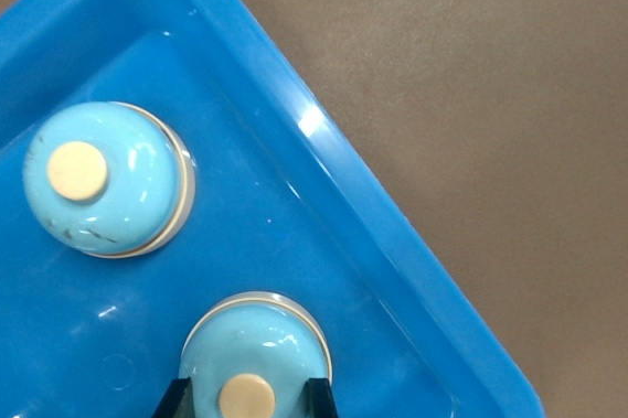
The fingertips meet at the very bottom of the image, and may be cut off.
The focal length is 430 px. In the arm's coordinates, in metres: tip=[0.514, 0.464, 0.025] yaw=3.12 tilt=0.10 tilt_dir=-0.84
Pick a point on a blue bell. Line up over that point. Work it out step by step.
Blue bell: at (254, 358)
Spot straight below the gripper: (249, 399)
Error right in the image ≈ 0.004 m
Error up in the image ≈ 0.021 m
Image right, in the arm's axes = (cos(yaw), sin(yaw)) = (cos(3.12), sin(3.12)) = (-1.000, 0.022)
Image up, in the arm's axes = (-sin(yaw), cos(yaw)) = (-0.022, -1.000)
Move = error right × image right + error up × image up = 0.004 × (-1.000, 0.022) + 0.021 × (-0.022, -1.000) = (-0.004, -0.021) m
Target = tip + move = (0.514, 0.464) + (-0.004, -0.021) = (0.510, 0.443) m
Length of the move = √((-0.004)² + (-0.021)²) = 0.021 m
Lined up before moving (within 0.02 m)? 0.021 ≥ 0.02, so no
